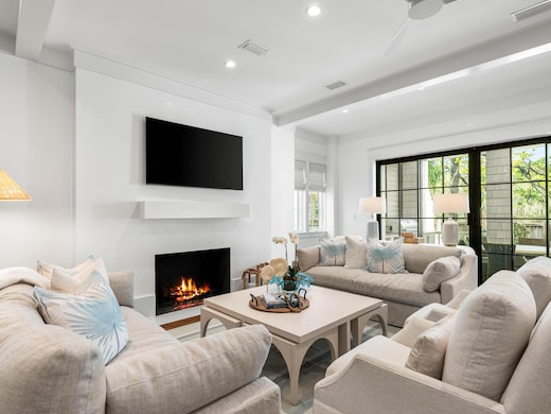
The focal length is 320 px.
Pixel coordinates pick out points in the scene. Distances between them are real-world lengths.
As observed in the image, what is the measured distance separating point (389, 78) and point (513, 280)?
2878mm

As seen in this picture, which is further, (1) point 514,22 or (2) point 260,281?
(2) point 260,281

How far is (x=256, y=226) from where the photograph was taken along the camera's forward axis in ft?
14.3

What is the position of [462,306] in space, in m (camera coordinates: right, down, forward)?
(0.69, 0.36, 1.19)

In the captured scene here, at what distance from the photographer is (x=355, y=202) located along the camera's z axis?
586 centimetres

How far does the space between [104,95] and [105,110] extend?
5.9 inches

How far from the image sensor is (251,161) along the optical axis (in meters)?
4.34

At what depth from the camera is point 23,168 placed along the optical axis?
2.73 m

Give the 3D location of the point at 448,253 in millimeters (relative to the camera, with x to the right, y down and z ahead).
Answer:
(1901, 510, 3572)

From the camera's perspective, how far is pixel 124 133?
125 inches

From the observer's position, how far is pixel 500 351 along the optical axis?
105 centimetres

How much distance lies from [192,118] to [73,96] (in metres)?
1.19

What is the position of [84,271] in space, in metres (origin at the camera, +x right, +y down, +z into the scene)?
(-1.21, 0.41, 1.98)

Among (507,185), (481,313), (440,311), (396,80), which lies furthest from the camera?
(507,185)

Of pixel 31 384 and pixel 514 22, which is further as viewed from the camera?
pixel 514 22

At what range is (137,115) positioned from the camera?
3274 mm

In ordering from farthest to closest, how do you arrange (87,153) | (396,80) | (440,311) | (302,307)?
(396,80) > (87,153) > (302,307) > (440,311)

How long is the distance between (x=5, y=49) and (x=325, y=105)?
132 inches

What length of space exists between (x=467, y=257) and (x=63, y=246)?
4.04 m

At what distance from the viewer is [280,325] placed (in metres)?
2.08

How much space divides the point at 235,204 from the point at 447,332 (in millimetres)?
2983

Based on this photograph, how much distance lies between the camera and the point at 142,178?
3315 mm
